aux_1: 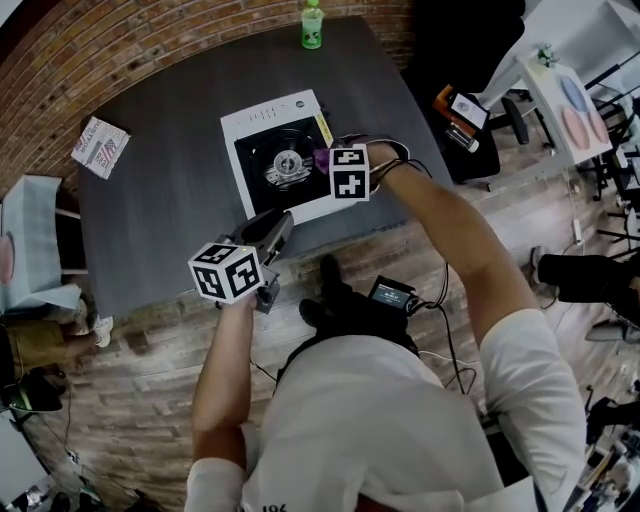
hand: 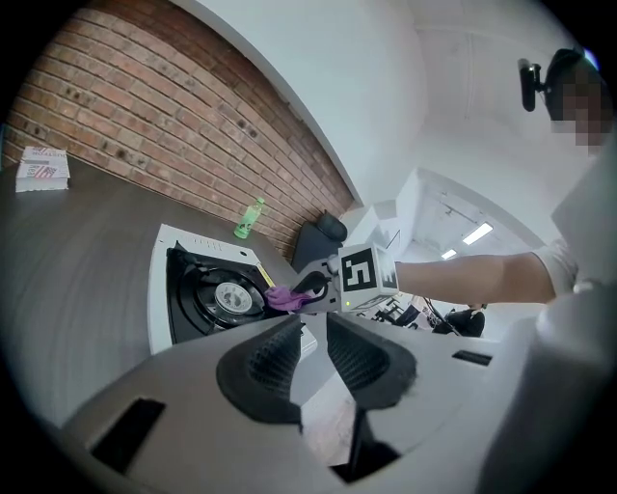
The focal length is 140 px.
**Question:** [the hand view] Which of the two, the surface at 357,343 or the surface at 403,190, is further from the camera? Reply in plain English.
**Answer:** Out of the surface at 357,343 and the surface at 403,190, the one further from the camera is the surface at 403,190.

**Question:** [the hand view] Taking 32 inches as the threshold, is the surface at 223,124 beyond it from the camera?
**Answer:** no

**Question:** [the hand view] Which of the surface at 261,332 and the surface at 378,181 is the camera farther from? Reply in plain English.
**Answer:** Of the two, the surface at 261,332 and the surface at 378,181, the farther is the surface at 378,181.

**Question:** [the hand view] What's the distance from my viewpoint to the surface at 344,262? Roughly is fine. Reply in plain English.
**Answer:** The surface at 344,262 lies at roughly 8 inches from the camera.

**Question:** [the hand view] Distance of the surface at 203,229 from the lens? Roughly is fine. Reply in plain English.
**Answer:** The camera sees the surface at 203,229 at a depth of 20 inches.

